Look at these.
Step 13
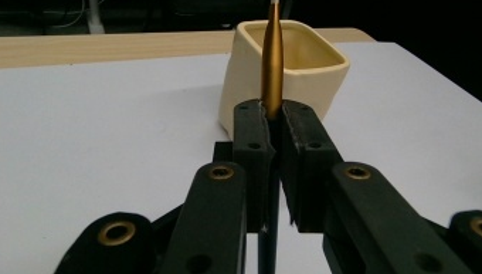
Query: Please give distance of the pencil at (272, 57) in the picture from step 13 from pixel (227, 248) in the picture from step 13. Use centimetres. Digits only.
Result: 7.5
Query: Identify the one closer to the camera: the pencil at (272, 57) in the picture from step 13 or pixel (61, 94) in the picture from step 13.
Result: pencil at (272, 57) in the picture from step 13
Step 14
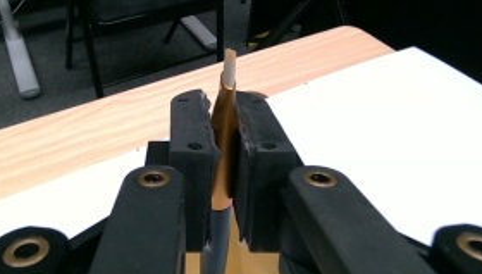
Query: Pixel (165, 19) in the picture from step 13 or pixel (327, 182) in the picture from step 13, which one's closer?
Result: pixel (327, 182) in the picture from step 13
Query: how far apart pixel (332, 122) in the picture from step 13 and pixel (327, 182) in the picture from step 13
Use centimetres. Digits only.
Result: 31.4
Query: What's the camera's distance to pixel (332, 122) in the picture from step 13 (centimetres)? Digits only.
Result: 37.7
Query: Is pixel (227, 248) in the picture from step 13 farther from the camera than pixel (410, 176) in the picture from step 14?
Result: Nope.
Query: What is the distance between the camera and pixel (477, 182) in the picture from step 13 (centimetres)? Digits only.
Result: 35.8
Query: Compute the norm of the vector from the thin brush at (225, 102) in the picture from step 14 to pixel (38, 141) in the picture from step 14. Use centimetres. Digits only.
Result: 31.2
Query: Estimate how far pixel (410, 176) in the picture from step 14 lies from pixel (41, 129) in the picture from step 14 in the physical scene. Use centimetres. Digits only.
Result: 35.2
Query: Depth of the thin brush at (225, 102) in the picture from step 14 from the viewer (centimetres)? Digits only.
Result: 10.0
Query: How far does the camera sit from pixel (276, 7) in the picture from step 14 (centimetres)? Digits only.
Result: 138.0
